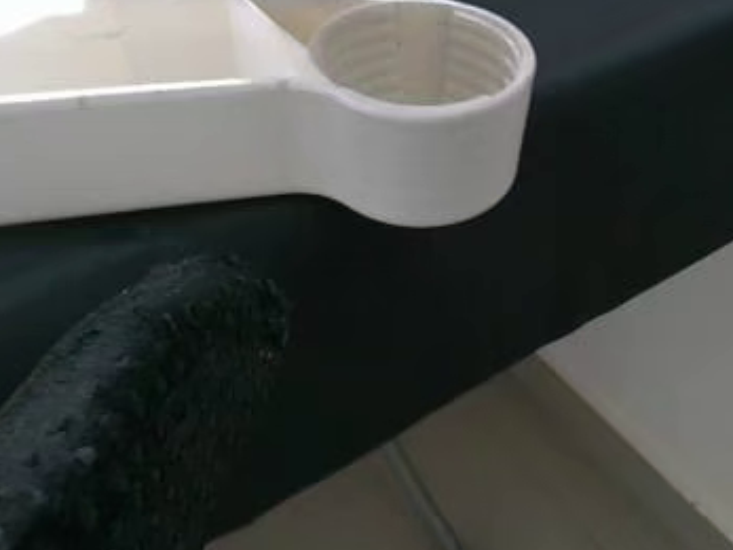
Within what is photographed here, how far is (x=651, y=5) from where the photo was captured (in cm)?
29.4

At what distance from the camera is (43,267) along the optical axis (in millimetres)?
207

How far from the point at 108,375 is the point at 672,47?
9.97 inches

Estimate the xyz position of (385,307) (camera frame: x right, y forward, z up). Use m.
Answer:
(0.006, 0.236, -0.009)

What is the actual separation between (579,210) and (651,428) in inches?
24.47

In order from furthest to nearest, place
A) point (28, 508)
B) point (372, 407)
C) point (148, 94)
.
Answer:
1. point (372, 407)
2. point (148, 94)
3. point (28, 508)

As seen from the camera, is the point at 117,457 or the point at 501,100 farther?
the point at 501,100

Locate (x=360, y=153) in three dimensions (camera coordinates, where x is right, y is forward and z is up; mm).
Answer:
(-1, 193, 28)

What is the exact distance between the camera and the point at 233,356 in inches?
3.54

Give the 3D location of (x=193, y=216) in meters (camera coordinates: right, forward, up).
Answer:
(-0.041, 0.211, 0.014)

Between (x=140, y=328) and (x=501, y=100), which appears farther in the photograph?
(x=501, y=100)

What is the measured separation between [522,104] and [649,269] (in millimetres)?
126

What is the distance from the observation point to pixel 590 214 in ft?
0.89

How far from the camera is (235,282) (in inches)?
3.64

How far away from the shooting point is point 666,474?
2.749 feet

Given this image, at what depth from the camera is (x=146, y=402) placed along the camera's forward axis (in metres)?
0.07

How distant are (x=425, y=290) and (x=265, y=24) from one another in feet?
0.28

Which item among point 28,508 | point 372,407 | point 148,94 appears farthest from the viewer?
point 372,407

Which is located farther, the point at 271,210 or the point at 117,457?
the point at 271,210

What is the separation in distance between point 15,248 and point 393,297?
0.09 meters

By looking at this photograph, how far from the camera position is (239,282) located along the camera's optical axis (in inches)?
3.68

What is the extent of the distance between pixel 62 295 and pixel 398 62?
106 mm

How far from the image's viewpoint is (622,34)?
0.28 m
